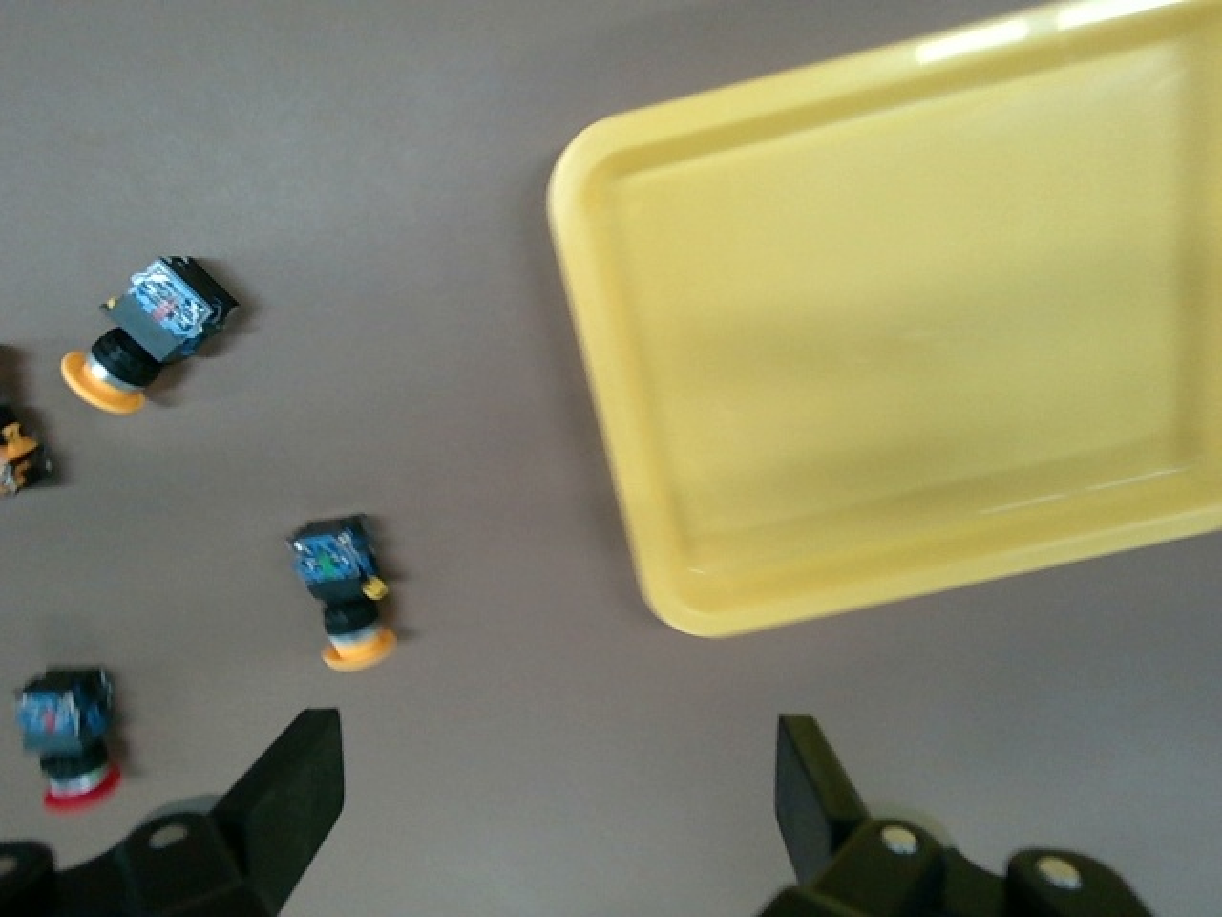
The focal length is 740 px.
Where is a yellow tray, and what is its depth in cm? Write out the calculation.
Location: (919, 323)
Edges: (871, 51), (987, 579)
Size in the image = √((987 − 871)² + (579 − 51)²) = 541 px
Physical size ≈ 26.6 cm
Distance from the camera = focal length × physical size / size in the image = 740 × 26.6 / 541 = 36.4 cm
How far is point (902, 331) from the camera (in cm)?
37.7
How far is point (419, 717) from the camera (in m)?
0.45
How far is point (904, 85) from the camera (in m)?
0.32
